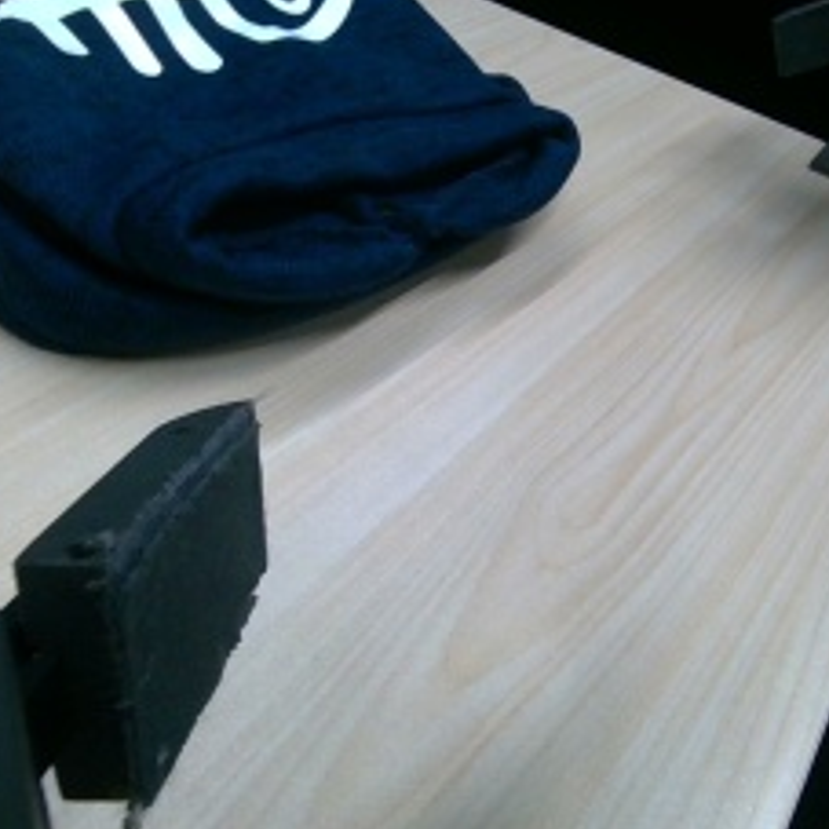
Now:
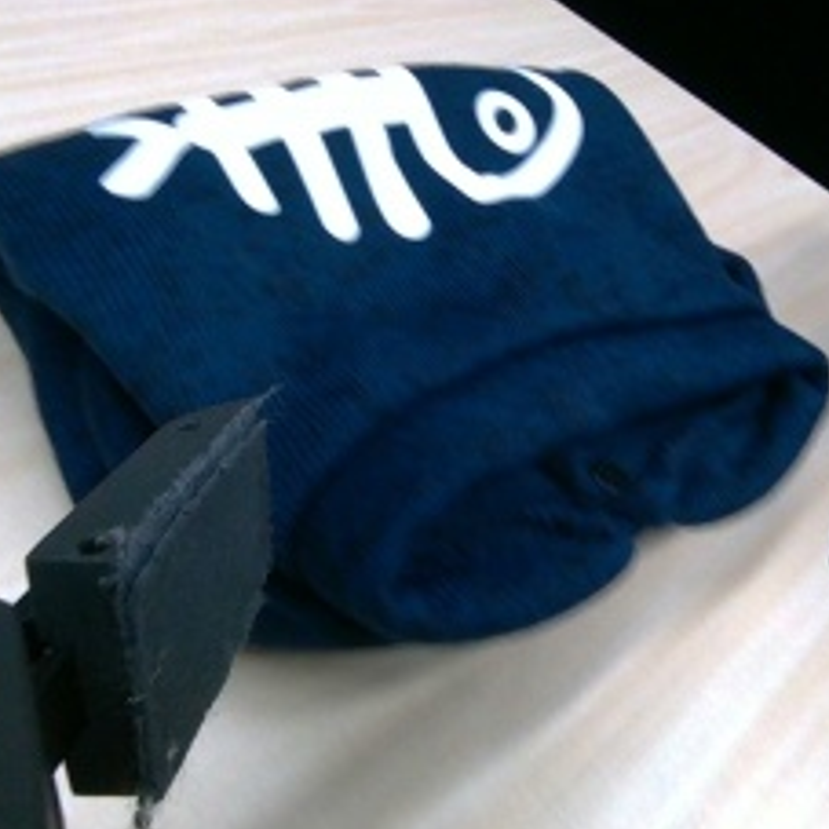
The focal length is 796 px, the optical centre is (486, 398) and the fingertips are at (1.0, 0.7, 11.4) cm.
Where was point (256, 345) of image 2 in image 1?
[77, 126]
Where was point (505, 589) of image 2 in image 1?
[296, 258]
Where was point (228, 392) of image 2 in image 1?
[52, 147]
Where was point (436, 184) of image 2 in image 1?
[225, 35]
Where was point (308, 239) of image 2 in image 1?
[119, 75]
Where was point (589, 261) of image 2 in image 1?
[358, 69]
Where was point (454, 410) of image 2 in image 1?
[243, 153]
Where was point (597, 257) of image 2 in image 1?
[365, 66]
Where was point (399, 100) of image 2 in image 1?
out of view
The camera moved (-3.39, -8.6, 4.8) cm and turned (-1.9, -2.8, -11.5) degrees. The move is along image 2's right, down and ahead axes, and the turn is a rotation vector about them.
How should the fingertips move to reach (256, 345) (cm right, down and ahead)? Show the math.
Match in image 1: (77, 126)
Lens distortion: small
Without the rotation = (77, 126) rotated by (1.9, 2.8, 11.5) degrees = (184, 31)
Shift in y = 31 - 345 = -314 px
Pixels from centre = 31 - 398 = -367 px
Depth = (focal length · move down - pixels from centre · move ahead) / shift = (796 · (-8.6) - (-367) · 4.8) / (-314) = (-6845.6 - (-1761.6)) / (-314) = -5084 / (-314) = 16.2 cm
Right of the camera = (x - centre x) · depth / focal length = (256 - 486) · 16.2 / 796 = -4.7 cm
Down from the camera = (y - centre y) · depth / focal length = (345 - 398) · 16.2 / 796 = -1.1 cm
Offset = (right, down, depth) - fingertips = (-4.7, -1.1, 16.2) - (1.0, 0.7, 11.4) = (-5.7, -1.8, 4.8) cm
Between the fingers? no
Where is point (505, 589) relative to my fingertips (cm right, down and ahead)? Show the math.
Match in image 1: (296, 258)
Lens distortion: small
Without the rotation = (296, 258) rotated by (1.9, 2.8, 11.5) degrees = (369, 201)
Shift in y = 201 - 589 = -388 px
Pixels from centre = 201 - 398 = -197 px
Depth = (focal length · move down - pixels from centre · move ahead) / shift = (796 · (-8.6) - (-197) · 4.8) / (-388) = (-6845.6 - (-945.6)) / (-388) = -5900 / (-388) = 15.2 cm
Right of the camera = (x - centre x) · depth / focal length = (505 - 486) · 15.2 / 796 = 0.4 cm
Down from the camera = (y - centre y) · depth / focal length = (589 - 398) · 15.2 / 796 = 3.6 cm
Offset = (right, down, depth) - fingertips = (0.4, 3.6, 15.2) - (1.0, 0.7, 11.4) = (-0.6, 2.9, 3.8) cm
Between the fingers? no
